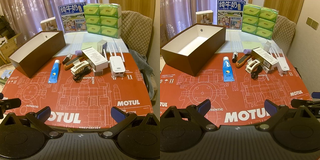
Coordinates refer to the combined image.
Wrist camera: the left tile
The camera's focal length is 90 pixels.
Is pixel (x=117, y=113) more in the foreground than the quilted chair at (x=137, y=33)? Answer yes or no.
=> yes
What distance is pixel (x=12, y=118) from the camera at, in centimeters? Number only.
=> 6.6
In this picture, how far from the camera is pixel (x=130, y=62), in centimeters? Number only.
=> 42.2
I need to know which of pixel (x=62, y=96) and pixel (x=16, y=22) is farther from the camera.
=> pixel (x=16, y=22)
